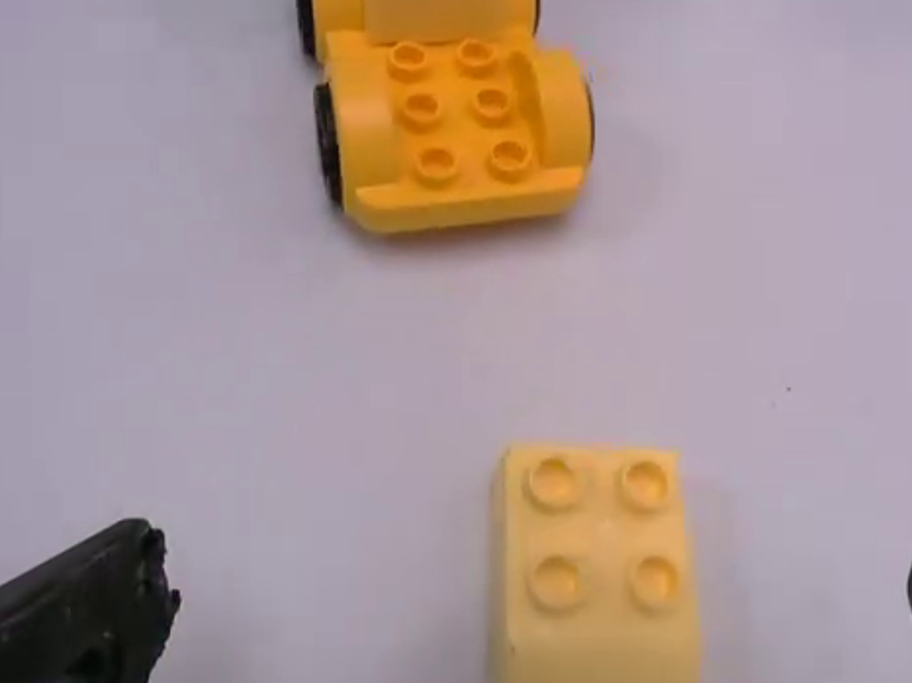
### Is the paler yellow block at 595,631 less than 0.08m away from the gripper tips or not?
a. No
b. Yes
b. Yes

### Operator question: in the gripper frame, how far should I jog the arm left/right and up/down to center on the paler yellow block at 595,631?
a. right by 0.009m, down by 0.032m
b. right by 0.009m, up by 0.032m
a. right by 0.009m, down by 0.032m

